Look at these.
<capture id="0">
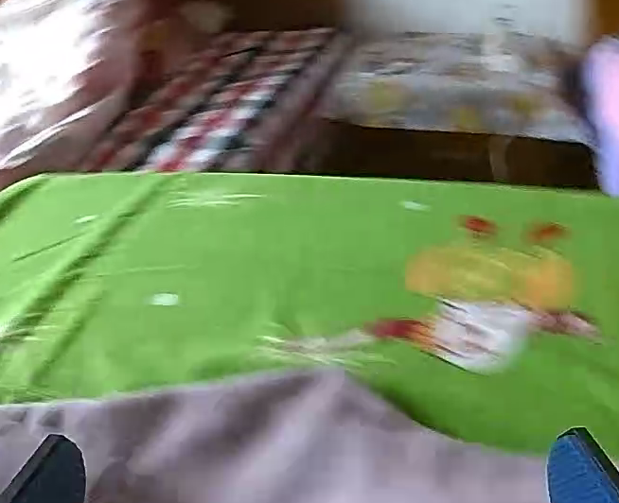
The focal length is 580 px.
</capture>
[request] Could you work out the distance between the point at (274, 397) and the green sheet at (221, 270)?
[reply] ~0.142 m
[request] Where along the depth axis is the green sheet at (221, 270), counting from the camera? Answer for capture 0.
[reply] ~0.390 m
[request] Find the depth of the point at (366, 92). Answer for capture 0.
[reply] ~1.166 m
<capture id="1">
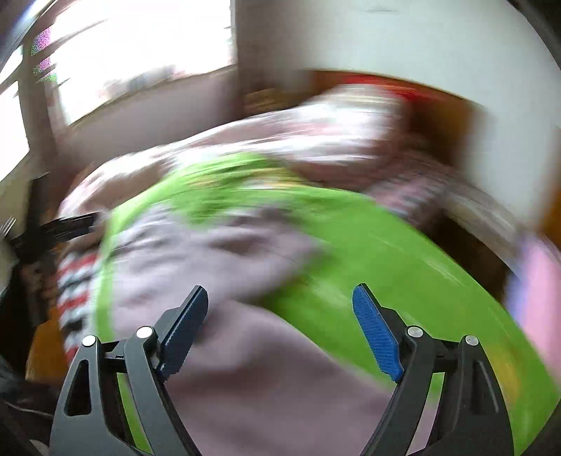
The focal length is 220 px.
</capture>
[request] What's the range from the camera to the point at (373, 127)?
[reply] ~0.857 m
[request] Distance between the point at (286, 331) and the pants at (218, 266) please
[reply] ~0.127 m
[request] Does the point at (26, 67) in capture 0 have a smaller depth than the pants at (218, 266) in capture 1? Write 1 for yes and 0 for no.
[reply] 0
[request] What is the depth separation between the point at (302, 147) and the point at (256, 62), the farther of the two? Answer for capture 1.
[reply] ~0.908 m
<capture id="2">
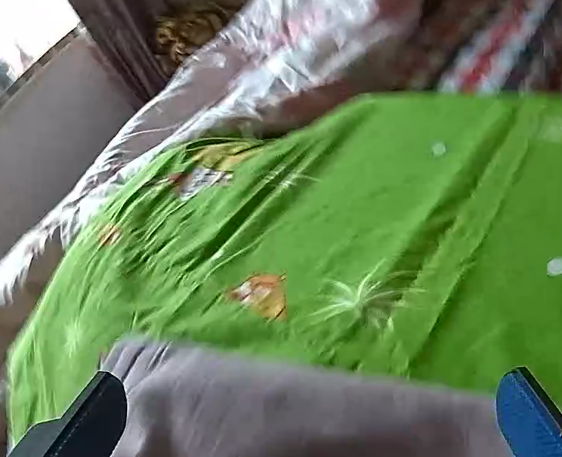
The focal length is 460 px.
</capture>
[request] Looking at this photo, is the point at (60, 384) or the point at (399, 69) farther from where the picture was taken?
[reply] The point at (399, 69)
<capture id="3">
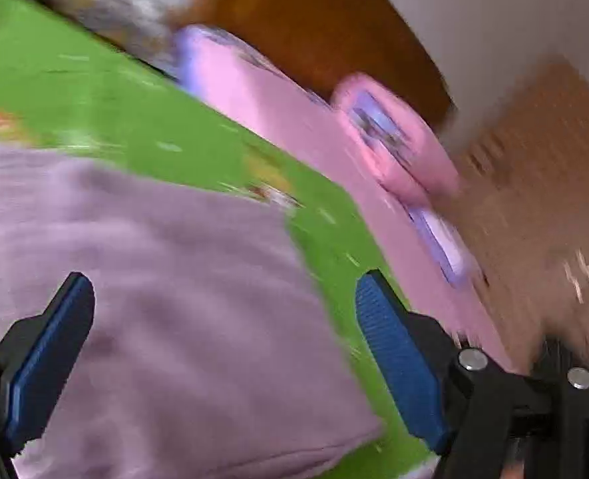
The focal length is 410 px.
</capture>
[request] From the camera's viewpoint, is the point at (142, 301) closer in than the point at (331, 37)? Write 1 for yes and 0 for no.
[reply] 1
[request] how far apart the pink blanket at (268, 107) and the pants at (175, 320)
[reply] ~1.031 m
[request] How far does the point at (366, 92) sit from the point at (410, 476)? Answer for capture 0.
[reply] ~1.033 m
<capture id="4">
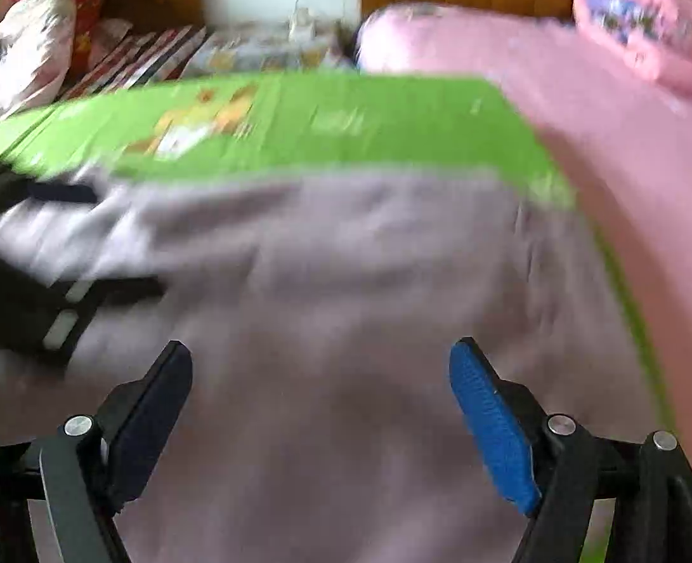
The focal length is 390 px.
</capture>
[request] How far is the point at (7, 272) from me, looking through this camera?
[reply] ~0.110 m
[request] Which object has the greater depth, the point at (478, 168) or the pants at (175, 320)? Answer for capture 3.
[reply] The point at (478, 168)
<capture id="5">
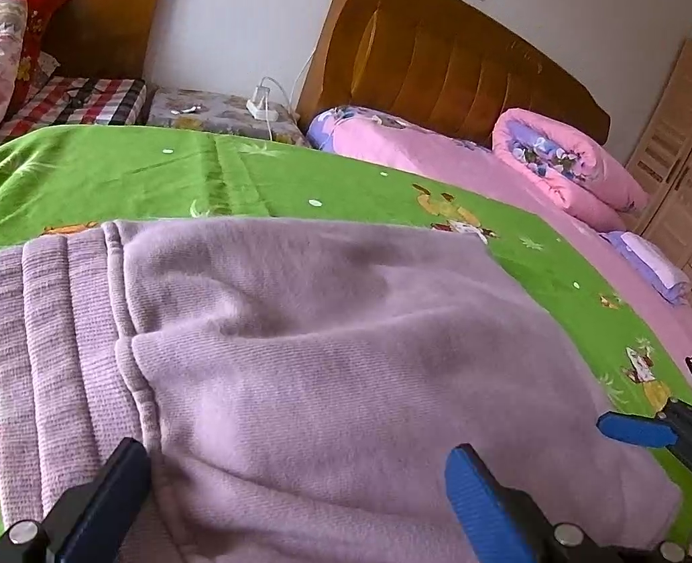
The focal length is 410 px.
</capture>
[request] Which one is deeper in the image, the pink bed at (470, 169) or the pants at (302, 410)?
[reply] The pink bed
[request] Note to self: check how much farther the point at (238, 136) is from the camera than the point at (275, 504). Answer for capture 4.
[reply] ~0.205 m
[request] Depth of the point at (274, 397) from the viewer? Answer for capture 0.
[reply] ~0.265 m
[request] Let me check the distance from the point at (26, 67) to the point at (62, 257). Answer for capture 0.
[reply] ~0.977 m
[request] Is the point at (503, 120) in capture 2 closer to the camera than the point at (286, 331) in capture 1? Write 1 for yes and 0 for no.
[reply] 0
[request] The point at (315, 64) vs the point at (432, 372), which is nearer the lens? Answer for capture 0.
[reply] The point at (432, 372)
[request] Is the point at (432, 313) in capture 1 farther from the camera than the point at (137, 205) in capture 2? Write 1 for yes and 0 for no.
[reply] 0
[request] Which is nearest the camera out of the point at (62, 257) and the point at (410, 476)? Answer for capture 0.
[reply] The point at (410, 476)
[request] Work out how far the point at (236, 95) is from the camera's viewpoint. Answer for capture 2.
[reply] ~0.996 m
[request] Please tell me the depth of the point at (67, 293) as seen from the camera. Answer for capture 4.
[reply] ~0.128 m
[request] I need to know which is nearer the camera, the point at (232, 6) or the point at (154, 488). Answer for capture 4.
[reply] The point at (154, 488)
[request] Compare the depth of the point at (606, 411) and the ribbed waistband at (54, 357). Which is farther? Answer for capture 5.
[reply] The point at (606, 411)
